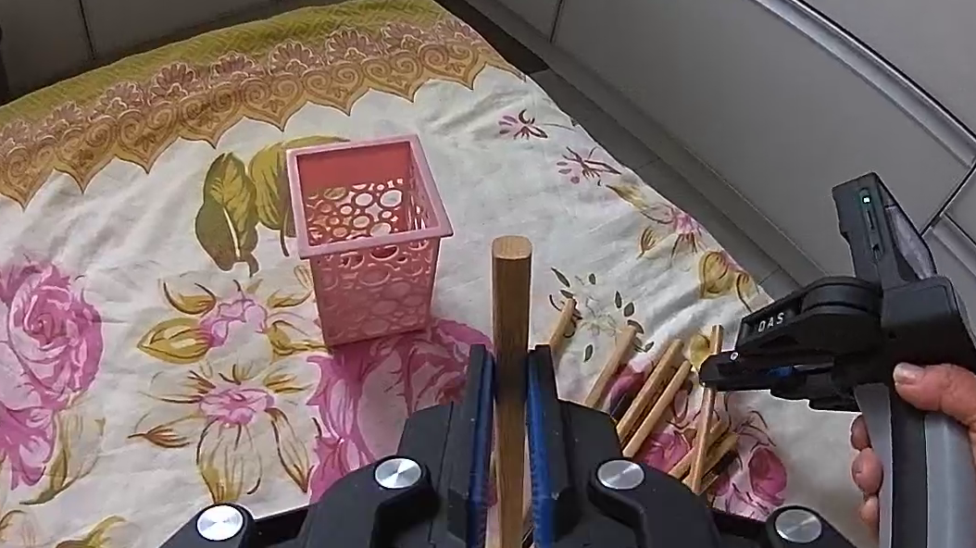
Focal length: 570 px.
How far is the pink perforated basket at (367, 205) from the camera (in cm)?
34.4
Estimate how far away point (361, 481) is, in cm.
7.5
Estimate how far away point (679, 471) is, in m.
0.311
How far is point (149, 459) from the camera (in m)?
0.259
